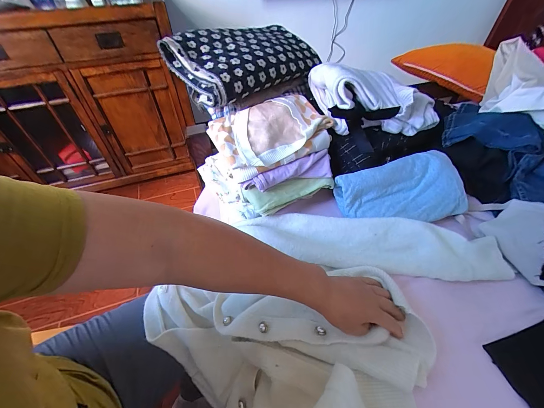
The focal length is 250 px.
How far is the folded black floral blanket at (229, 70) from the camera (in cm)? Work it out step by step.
Endpoints: (190, 99), (309, 45)
Physical size: about 29.8 cm
Size in the image = sqrt((309 - 190)^2 + (99 - 45)^2) = 131 px
Depth = focal length * physical size / size in the image = 250 * 29.8 / 131 = 56.9 cm
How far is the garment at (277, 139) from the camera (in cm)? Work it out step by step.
Endpoints: (224, 160), (329, 118)
Physical size: about 23.4 cm
Size in the image = sqrt((329 - 224)^2 + (160 - 118)^2) = 113 px
Depth = focal length * physical size / size in the image = 250 * 23.4 / 113 = 51.8 cm
